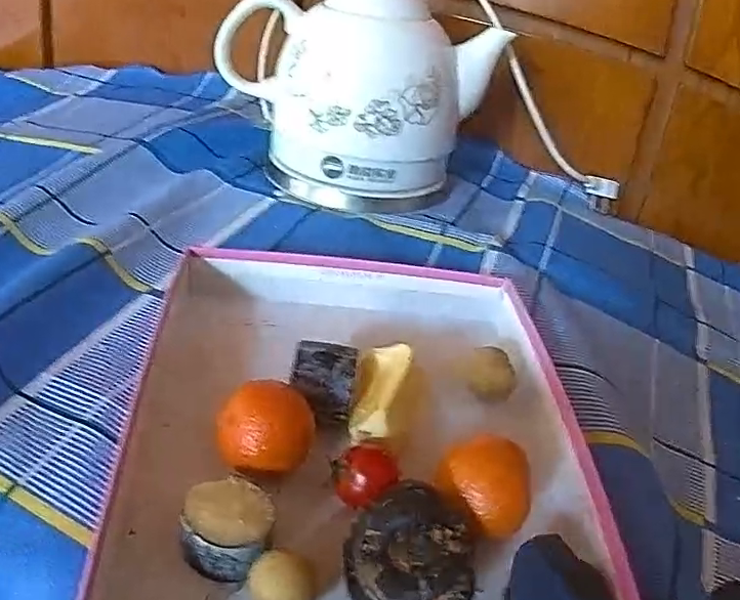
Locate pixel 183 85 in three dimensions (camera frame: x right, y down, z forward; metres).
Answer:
(-0.211, -0.259, 0.697)

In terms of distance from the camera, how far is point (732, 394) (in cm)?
37.9

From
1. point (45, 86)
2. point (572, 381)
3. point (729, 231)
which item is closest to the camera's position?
point (572, 381)

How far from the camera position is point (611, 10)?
0.53 meters

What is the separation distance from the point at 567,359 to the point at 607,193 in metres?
0.31

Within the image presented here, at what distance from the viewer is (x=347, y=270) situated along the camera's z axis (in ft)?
1.15

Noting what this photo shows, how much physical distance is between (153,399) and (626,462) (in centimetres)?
21.8

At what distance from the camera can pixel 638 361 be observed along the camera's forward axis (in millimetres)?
381

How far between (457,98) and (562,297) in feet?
0.58

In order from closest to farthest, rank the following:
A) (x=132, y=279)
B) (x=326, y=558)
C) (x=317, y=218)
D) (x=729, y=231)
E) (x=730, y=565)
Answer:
1. (x=326, y=558)
2. (x=730, y=565)
3. (x=132, y=279)
4. (x=317, y=218)
5. (x=729, y=231)

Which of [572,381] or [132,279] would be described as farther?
[132,279]

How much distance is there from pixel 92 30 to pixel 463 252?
0.60 m

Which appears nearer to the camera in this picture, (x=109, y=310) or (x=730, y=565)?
(x=730, y=565)

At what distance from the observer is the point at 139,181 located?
454 mm

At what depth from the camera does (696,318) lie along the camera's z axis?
44.4 centimetres

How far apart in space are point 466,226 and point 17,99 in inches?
20.93

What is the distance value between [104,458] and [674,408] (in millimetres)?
320

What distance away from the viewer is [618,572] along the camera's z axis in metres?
0.21

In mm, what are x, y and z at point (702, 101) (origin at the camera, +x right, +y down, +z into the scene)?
(333, -195, 536)

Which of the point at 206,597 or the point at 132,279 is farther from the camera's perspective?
the point at 132,279

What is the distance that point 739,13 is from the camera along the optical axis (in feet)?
1.57

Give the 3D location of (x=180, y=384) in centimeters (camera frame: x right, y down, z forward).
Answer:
(-8.8, 4.0, 28.4)

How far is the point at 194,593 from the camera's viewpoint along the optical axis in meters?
0.20
